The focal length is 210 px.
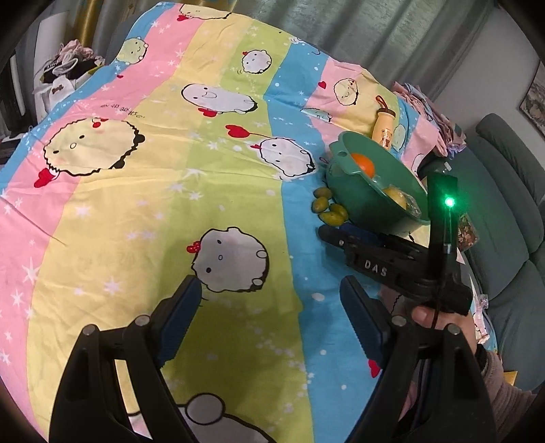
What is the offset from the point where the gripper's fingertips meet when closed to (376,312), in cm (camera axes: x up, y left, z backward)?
(-0.4, -4.5, 5.4)

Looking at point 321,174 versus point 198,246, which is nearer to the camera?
point 198,246

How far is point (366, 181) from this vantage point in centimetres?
23.4

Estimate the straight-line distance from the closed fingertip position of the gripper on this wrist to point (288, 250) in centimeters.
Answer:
8.6

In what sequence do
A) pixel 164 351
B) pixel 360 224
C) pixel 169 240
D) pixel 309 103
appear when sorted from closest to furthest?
pixel 164 351 < pixel 169 240 < pixel 360 224 < pixel 309 103

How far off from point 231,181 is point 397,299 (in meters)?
0.256

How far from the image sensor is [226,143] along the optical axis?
282 mm

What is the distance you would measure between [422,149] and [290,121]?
0.643 metres

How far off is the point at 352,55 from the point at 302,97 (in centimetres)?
66.7

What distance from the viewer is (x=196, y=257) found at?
0.168 m

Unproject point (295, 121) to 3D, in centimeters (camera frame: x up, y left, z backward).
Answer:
(23.0, -5.1, -43.6)

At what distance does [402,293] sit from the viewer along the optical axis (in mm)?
134

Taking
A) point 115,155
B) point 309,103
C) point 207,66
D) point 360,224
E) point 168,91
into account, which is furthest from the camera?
point 309,103

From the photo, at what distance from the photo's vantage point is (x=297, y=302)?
0.179 metres

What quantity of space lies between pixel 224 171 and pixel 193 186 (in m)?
0.049

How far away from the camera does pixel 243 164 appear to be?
268 millimetres

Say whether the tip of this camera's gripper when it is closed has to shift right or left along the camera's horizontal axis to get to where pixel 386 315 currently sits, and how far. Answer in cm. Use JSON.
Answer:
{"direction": "right", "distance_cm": 4.9}

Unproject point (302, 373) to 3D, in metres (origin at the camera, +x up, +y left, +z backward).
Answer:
(-0.123, -0.024, -0.137)

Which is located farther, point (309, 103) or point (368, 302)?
point (309, 103)

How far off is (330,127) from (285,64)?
0.708 feet

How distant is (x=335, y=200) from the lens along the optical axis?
29.7cm

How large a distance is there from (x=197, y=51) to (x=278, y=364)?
61.4cm

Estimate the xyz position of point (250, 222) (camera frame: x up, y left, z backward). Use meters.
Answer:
(0.000, 0.024, -0.218)

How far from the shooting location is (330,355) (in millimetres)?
153

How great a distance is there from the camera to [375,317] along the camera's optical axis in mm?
74

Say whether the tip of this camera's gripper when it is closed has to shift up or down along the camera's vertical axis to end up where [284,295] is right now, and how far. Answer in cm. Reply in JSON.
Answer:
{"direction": "down", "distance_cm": 3.0}

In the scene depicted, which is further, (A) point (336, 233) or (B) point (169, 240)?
(A) point (336, 233)
